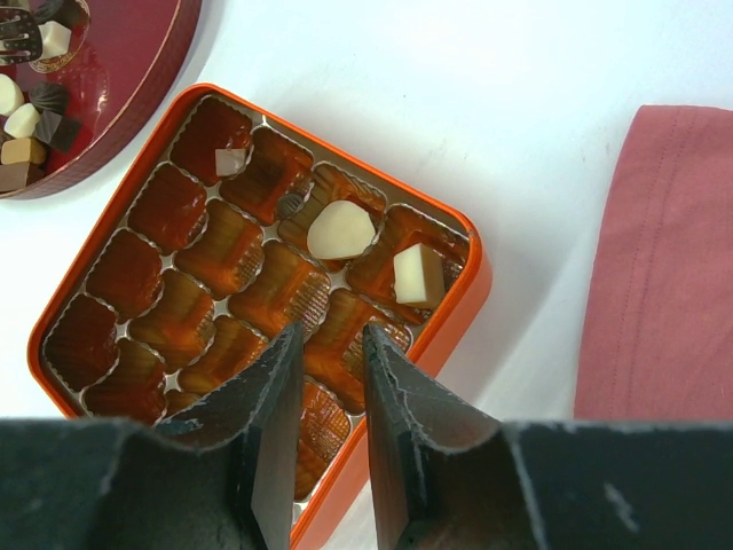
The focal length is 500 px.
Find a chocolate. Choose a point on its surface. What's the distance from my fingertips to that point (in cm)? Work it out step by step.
Where the fingertips would meet: pixel (331, 332), depth: about 15.0 cm
Chocolate: pixel (57, 128), depth: about 35.8 cm
Forward = object depth - fingertip depth = 35.8 - 15.0 = 20.8 cm
Right of the fingertips: about -20.1 cm
Down from the fingertips: about -12.4 cm
Straight-line distance = sqrt(forward^2 + right^2 + down^2) = sqrt(20.8^2 + (-20.1)^2 + (-12.4)^2) = 31.5 cm
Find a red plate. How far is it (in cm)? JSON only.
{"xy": [118, 68], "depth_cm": 37.0}
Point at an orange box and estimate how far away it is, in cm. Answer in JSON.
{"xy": [233, 262], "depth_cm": 28.0}
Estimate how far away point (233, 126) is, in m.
0.267
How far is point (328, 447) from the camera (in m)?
0.244
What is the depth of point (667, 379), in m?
0.210
